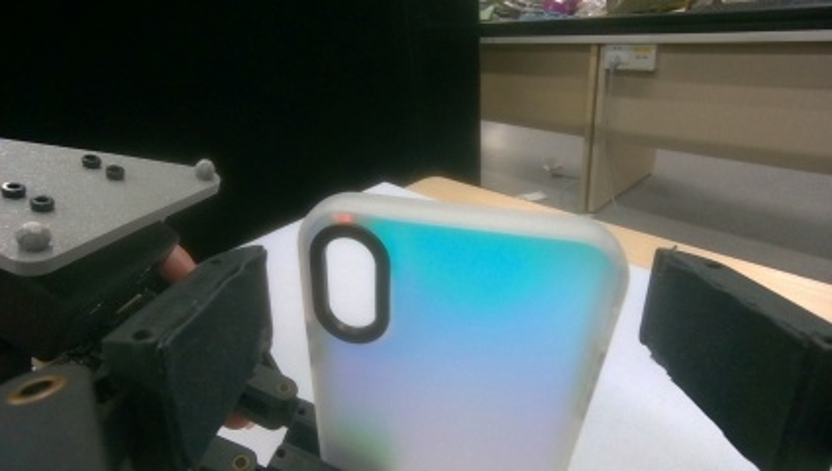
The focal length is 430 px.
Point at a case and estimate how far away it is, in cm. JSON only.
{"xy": [462, 344], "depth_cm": 8.3}
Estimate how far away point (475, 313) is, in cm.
7.9
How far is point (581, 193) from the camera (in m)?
1.78
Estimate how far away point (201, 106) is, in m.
0.93
